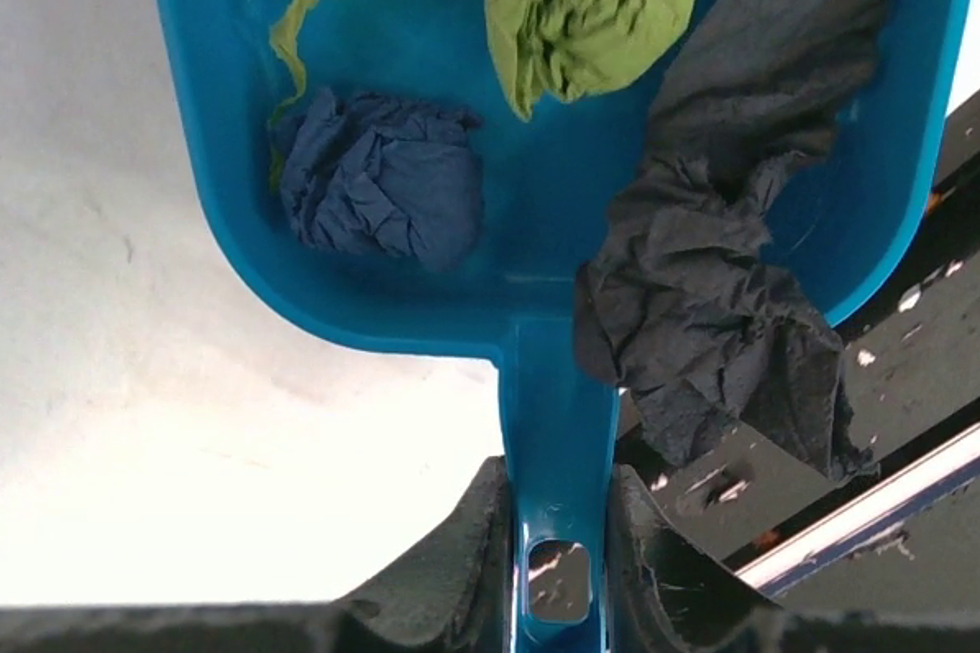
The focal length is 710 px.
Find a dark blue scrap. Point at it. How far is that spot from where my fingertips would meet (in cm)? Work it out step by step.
Where the fingertips would meet: at (569, 477), depth ≈ 14.9 cm
Dark blue scrap: at (378, 174), depth ≈ 11.6 cm
Forward = object depth − fingertip depth = 11.6 − 14.9 = -3.3 cm
Right of the fingertips ≈ -3.1 cm
Down from the fingertips ≈ -5.4 cm
Total distance = √(forward² + right² + down²) = √((-3.3)² + (-3.1)² + (-5.4)²) = 7.0 cm
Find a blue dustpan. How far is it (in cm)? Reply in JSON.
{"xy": [534, 210], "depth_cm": 13.3}
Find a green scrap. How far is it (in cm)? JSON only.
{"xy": [583, 38], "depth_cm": 10.2}
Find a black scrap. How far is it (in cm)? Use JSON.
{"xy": [714, 309], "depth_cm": 10.7}
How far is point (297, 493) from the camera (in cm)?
20.5
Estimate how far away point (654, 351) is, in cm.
10.8
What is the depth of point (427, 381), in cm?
18.1
